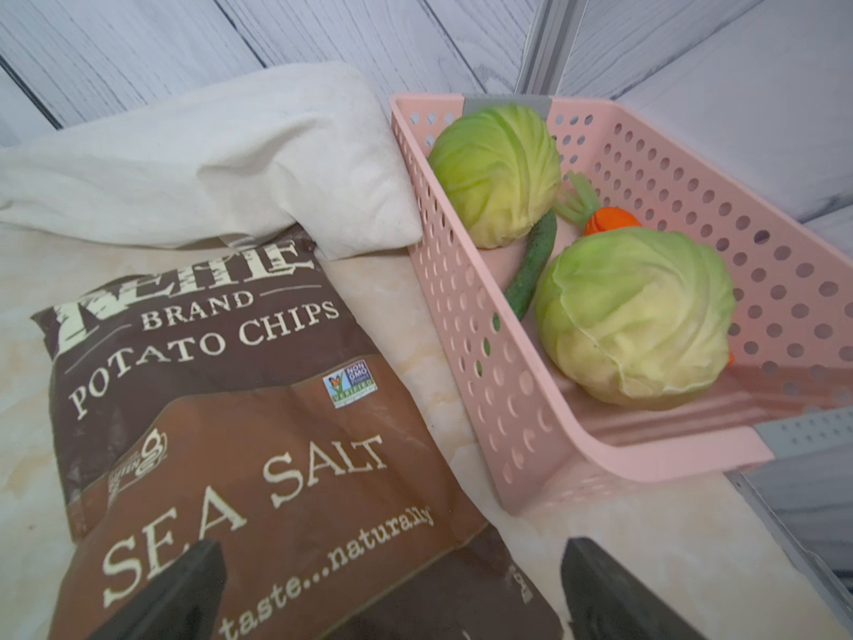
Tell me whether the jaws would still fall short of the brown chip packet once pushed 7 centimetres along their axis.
No.
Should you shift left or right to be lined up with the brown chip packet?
Left.
